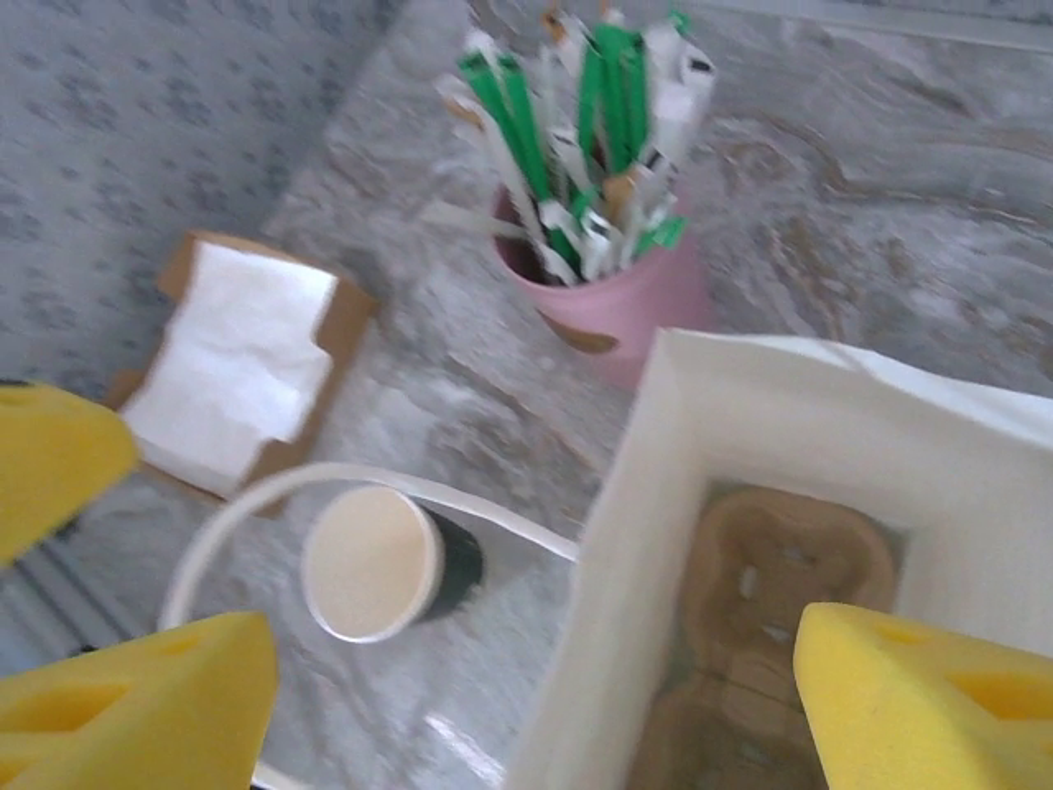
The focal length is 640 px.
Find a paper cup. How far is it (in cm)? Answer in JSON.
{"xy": [389, 566], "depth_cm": 36.7}
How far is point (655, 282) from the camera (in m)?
0.34
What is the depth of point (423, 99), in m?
0.63
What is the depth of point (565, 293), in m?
0.33
